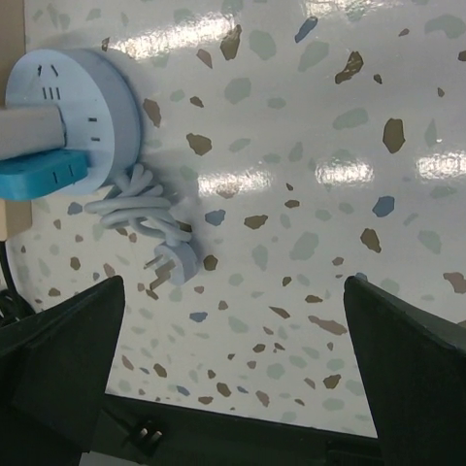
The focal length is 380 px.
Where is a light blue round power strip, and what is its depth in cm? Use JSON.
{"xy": [79, 82], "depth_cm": 24.4}
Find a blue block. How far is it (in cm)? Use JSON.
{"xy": [29, 177], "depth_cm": 22.1}
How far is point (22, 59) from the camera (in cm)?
25.4
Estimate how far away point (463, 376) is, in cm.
7.1
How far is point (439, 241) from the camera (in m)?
0.25
